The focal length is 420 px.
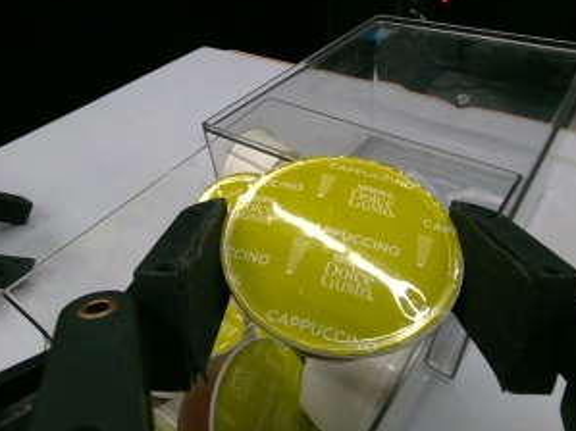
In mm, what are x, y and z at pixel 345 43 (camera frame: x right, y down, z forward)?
(41, -121, 293)

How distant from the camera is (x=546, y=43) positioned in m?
0.260

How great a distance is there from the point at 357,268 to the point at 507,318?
0.097 feet

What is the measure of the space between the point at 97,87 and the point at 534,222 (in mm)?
989

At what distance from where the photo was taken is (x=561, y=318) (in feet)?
0.225

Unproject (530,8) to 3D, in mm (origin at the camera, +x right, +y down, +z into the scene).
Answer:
(788, -672, 1323)

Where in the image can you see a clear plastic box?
[515,112]

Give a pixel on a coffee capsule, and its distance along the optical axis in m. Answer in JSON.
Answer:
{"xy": [340, 253], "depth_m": 0.090}

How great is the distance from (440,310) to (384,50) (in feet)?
0.955

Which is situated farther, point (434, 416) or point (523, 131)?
point (523, 131)

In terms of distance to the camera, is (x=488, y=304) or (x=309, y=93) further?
(x=309, y=93)

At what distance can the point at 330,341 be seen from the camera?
8.0 centimetres

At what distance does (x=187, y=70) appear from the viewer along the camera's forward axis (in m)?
0.544

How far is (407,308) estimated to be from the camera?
0.082m

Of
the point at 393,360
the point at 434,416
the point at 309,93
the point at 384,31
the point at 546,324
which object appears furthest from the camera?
the point at 384,31

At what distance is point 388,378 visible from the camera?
12.5cm

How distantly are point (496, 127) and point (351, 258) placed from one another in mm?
279

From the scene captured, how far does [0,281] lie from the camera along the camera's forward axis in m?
0.277

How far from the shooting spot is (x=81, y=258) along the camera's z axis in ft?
0.606
